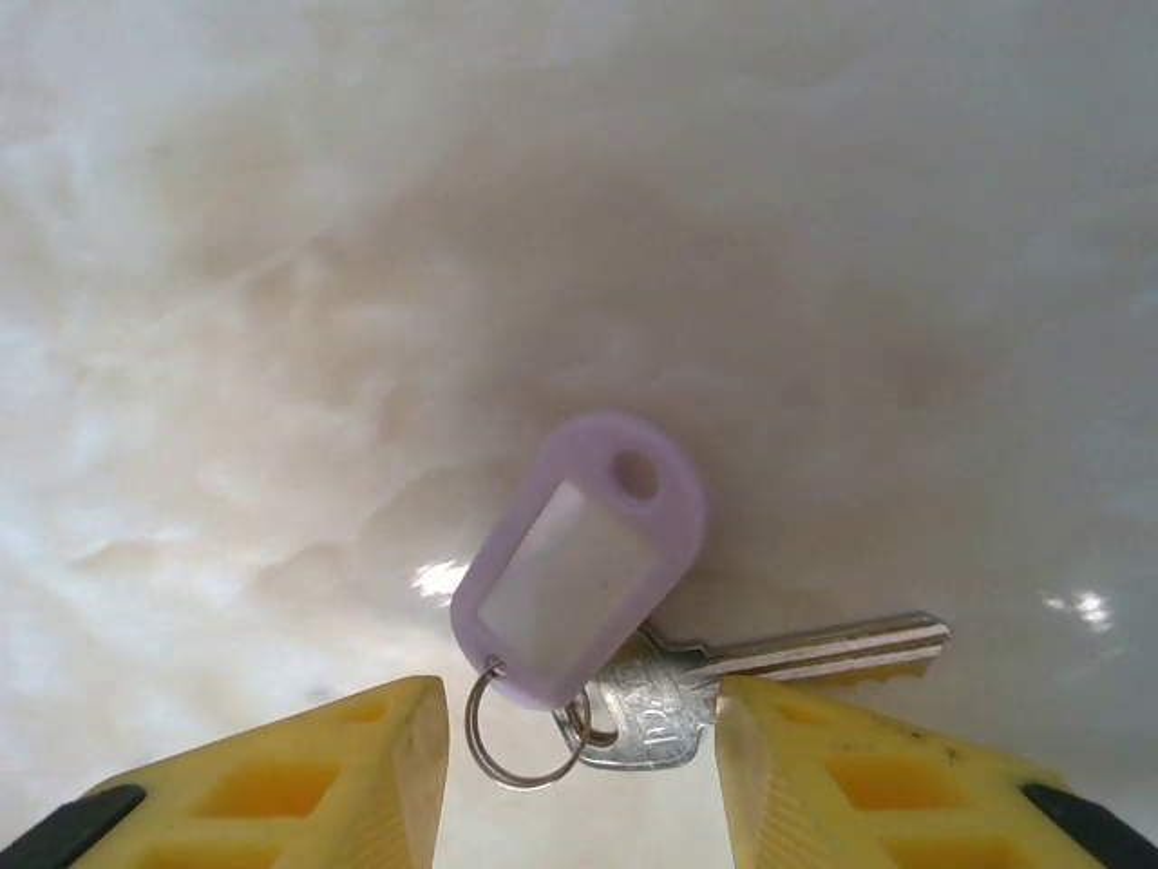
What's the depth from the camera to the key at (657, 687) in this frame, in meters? 0.097 m
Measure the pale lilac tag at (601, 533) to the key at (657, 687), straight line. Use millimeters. 25 mm
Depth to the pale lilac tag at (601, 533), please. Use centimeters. 8.9 cm
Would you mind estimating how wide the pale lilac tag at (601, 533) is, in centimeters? 2.2 cm
